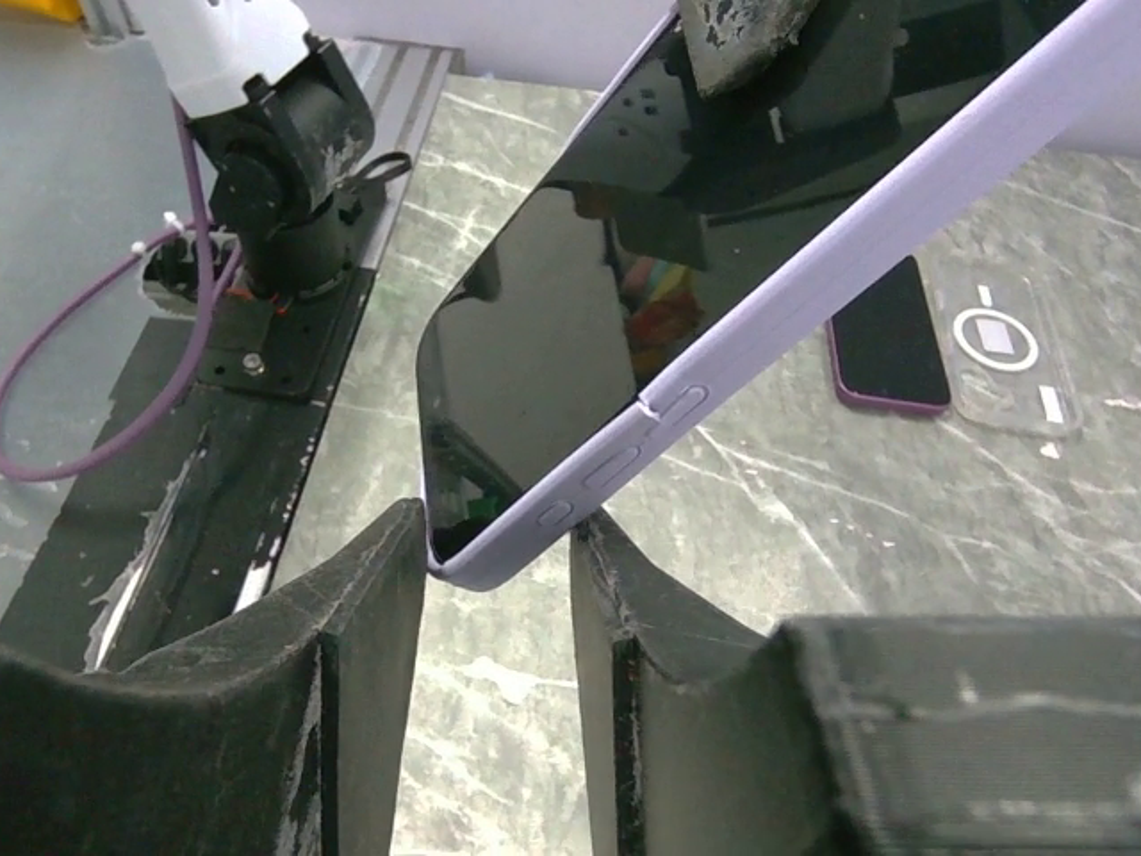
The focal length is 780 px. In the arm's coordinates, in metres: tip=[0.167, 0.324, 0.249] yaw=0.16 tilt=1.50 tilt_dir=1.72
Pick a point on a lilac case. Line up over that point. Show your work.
Lilac case: at (1090, 72)
Going straight down, the gripper lands at: (499, 521)
Gap right in the image: about 0.065 m
Gap up in the image: about 0.011 m
Image right, in the arm's axes = (cos(yaw), sin(yaw)) = (cos(0.16), sin(0.16)) = (0.987, 0.159)
Image up, in the arm's axes = (-sin(yaw), cos(yaw)) = (-0.159, 0.987)
Move = gap right * image right + gap up * image up = 0.065 * (0.987, 0.159) + 0.011 * (-0.159, 0.987) = (0.062, 0.021) m
New position = tip + move = (0.167, 0.324) + (0.062, 0.021) = (0.229, 0.345) m
Distance to move = sqrt(0.062^2 + 0.021^2) = 0.065 m
Already lined up (within 0.02 m)? 0.065 >= 0.02, so no
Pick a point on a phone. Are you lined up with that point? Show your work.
Phone: at (763, 191)
Going straight down, the gripper lands at: (499, 521)
Gap right in the image: about 0.036 m
Gap up in the image: about 0.020 m
Image right, in the arm's axes = (cos(yaw), sin(yaw)) = (cos(0.16), sin(0.16)) = (0.987, 0.159)
Image up, in the arm's axes = (-sin(yaw), cos(yaw)) = (-0.159, 0.987)
Move = gap right * image right + gap up * image up = 0.036 * (0.987, 0.159) + 0.020 * (-0.159, 0.987) = (0.032, 0.025) m
New position = tip + move = (0.167, 0.324) + (0.032, 0.025) = (0.199, 0.349) m
Distance to move = sqrt(0.032^2 + 0.025^2) = 0.041 m
Lined up (within 0.02 m)? 0.041 >= 0.02, so no
